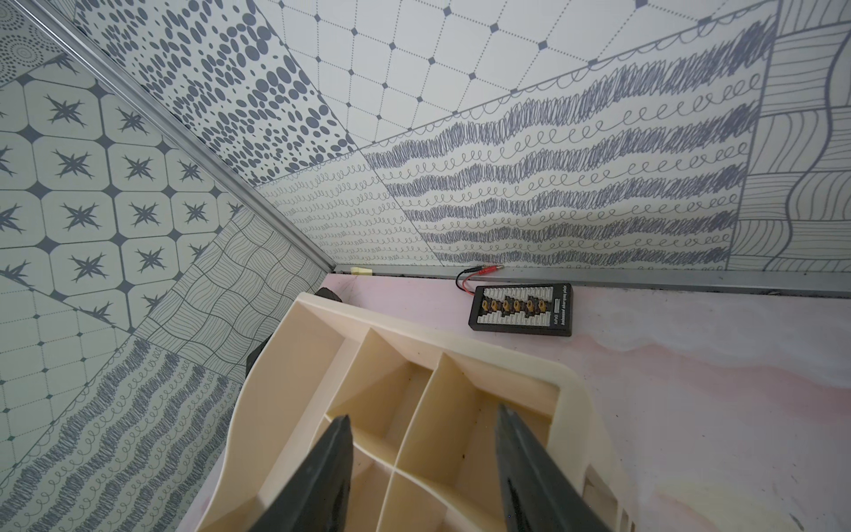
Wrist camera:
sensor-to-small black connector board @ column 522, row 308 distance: 426 mm
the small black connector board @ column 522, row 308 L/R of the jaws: Right
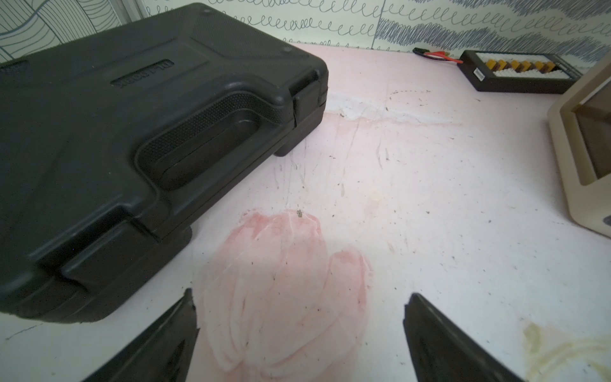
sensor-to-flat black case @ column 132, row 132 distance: 126 mm
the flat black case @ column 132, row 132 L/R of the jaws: Left
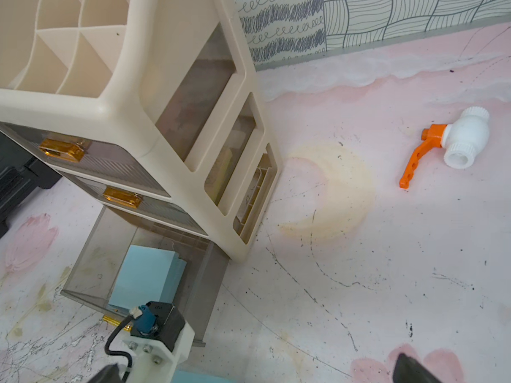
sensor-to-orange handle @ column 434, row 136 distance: 353 mm
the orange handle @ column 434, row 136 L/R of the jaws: Right
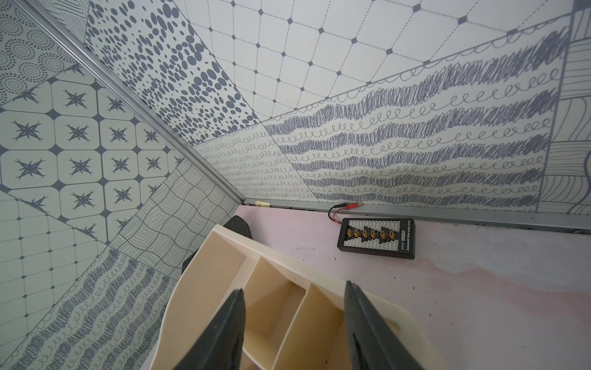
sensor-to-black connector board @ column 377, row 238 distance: 400 mm
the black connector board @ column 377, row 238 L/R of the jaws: Right
